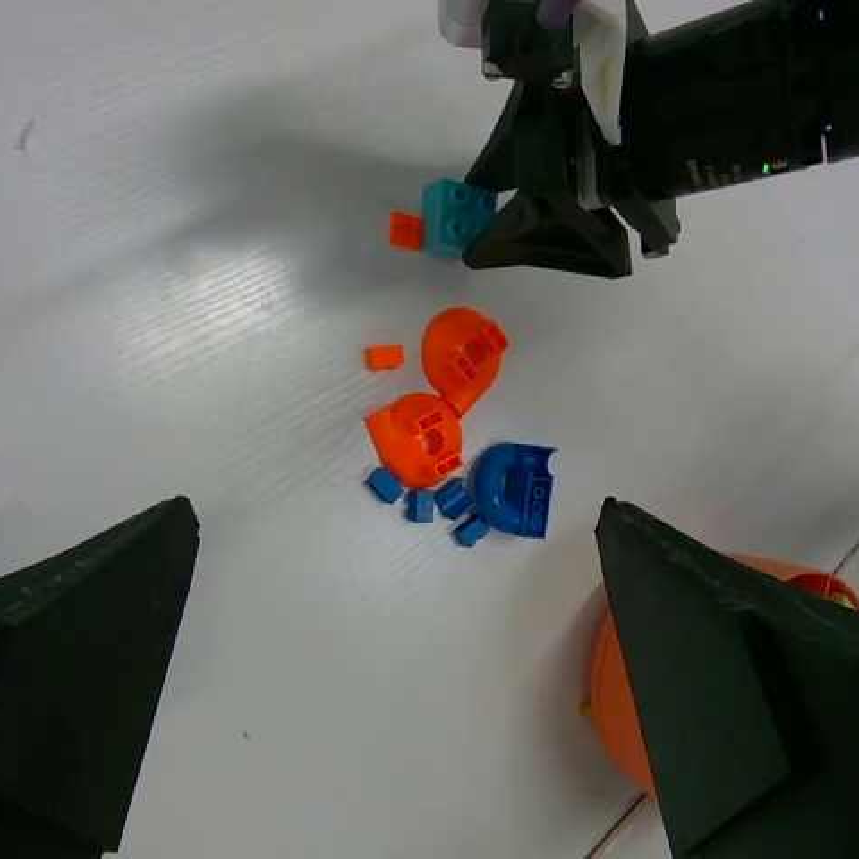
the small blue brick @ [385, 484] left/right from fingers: 1.1 centimeters to the left.
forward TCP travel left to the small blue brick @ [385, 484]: 11.4 centimeters.
